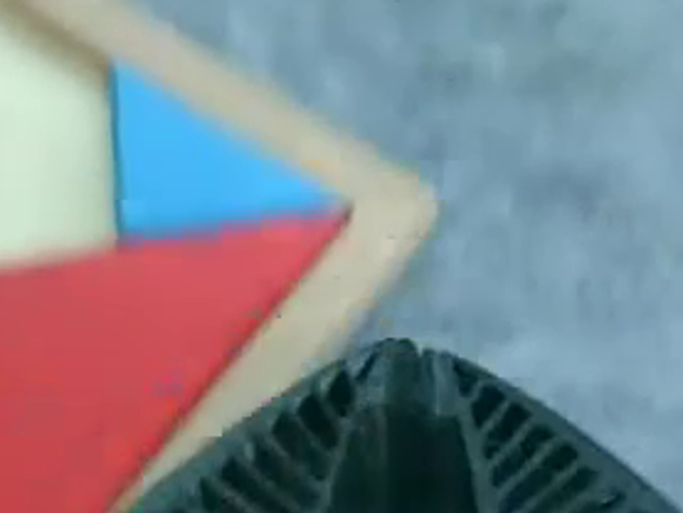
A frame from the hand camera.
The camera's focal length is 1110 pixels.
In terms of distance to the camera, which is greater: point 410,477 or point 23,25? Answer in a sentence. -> I'd go with point 23,25.
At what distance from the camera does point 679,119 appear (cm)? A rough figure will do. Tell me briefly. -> Approximately 19 cm.
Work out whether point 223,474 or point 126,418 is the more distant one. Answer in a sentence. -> My answer is point 126,418.
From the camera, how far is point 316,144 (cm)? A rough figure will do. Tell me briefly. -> 18 cm, roughly.
